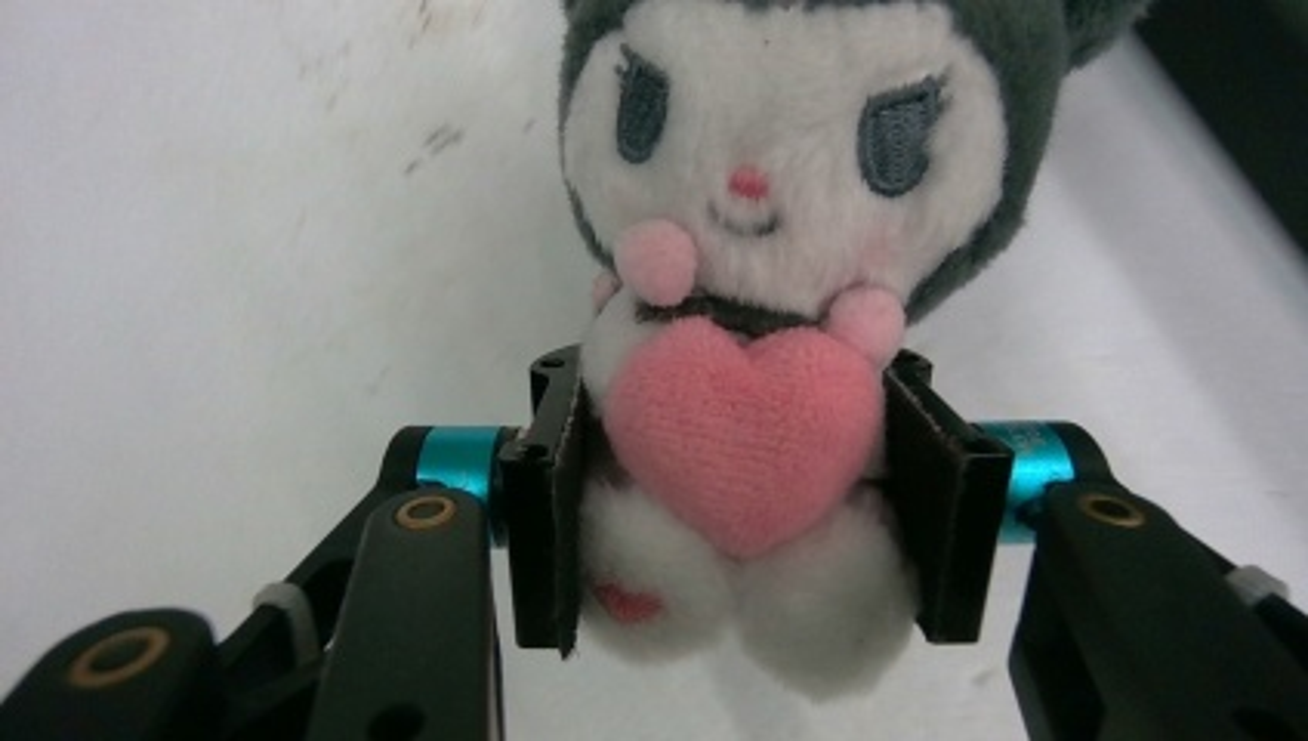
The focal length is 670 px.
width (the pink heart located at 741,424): 23 mm
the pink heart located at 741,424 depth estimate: 57 mm
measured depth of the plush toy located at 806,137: 58 mm
